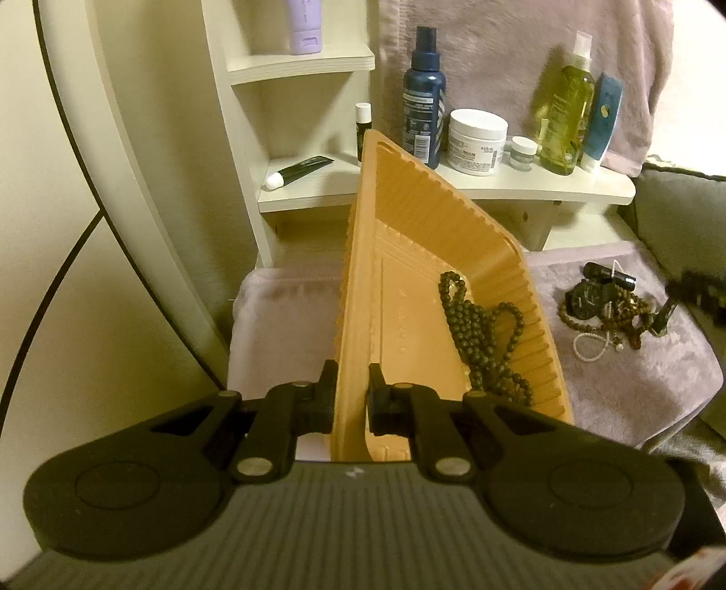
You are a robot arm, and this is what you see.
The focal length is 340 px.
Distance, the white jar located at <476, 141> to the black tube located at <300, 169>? about 185mm
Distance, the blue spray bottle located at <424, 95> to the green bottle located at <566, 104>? about 176mm
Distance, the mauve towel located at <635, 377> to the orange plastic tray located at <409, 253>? about 289mm
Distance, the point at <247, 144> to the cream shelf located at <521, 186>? about 283mm
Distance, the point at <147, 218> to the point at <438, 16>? about 409mm
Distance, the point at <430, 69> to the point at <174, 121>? about 292mm
